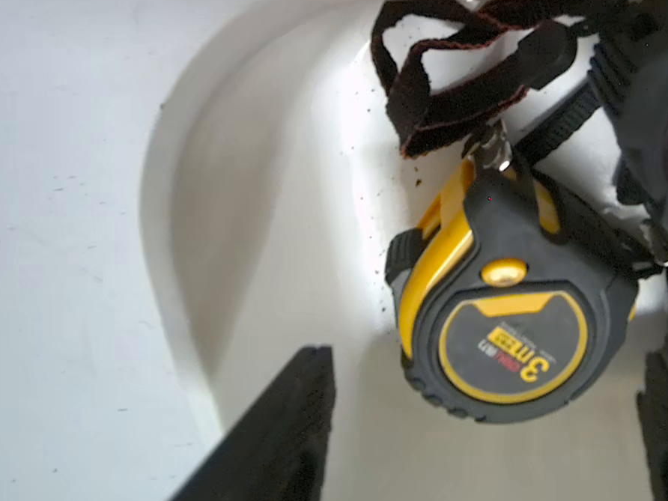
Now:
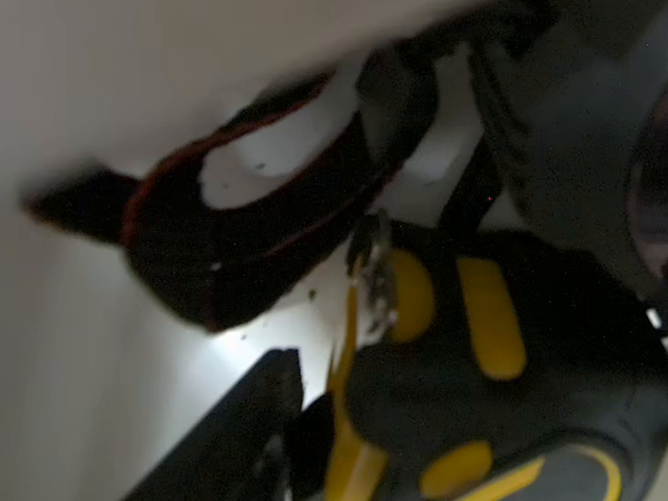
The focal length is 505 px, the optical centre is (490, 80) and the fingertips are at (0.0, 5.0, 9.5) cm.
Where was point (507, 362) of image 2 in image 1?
[550, 223]
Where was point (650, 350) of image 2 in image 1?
[627, 265]
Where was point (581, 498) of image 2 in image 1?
[557, 352]
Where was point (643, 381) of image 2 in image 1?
[619, 280]
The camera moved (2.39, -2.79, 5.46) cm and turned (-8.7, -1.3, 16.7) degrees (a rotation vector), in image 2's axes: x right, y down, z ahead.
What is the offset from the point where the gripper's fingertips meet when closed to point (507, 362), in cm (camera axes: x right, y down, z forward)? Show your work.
In image 1: (550, 223)
Lens distortion: small
Corrected for the turn = (550, 223) rotated by (8.7, 1.3, -16.7) degrees = (586, 120)
Parallax in y = 120 - 362 = -242 px
Pixels from centre = 120 - 80 = 40 px
Depth = (focal length * move down - pixels from centre * move ahead) / parallax = (505 * (-2.79) - 40 * 5.46) / (-242) = (-1408.95 - 218.4) / (-242) = -1627.35 / (-242) = 6.7 cm
Right of the camera ≈ 0.2 cm
Down from the camera ≈ 3.5 cm
Offset = (right, down, depth) - fingertips = (0.2, 3.5, 6.7) - (0.0, 5.0, 9.5) = (0.2, -1.5, -2.8) cm
Between the fingers? no
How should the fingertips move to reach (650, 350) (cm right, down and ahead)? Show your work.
In image 1: (627, 265)
Lens distortion: small
Corrected for the turn = (627, 265) rotated by (8.7, 1.3, -16.7) degrees = (669, 137)
Parallax in y = 137 - 350 = -213 px
Pixels from centre = 137 - 80 = 57 px
Depth = (focal length * move down - pixels from centre * move ahead) / parallax = (505 * (-2.79) - 57 * 5.46) / (-213) = (-1408.95 - 311.22) / (-213) = -1720.17 / (-213) = 8.1 cm
Right of the camera ≈ 2.6 cm
Down from the camera ≈ 4.0 cm
Offset = (right, down, depth) - fingertips = (2.6, 4.0, 8.1) - (0.0, 5.0, 9.5) = (2.6, -1.0, -1.4) cm
Between the fingers? maybe
